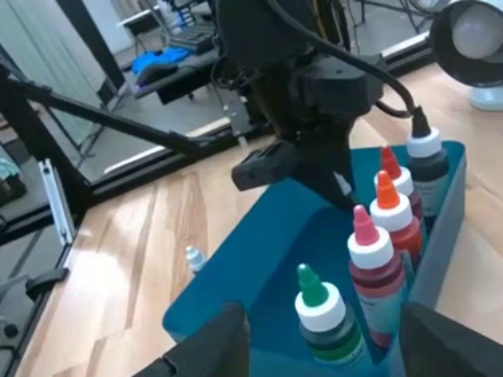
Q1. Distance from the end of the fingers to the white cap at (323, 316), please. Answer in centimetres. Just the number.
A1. 14.0

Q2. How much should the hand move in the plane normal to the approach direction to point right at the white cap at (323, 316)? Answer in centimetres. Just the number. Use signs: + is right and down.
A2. 1.1, 6.9

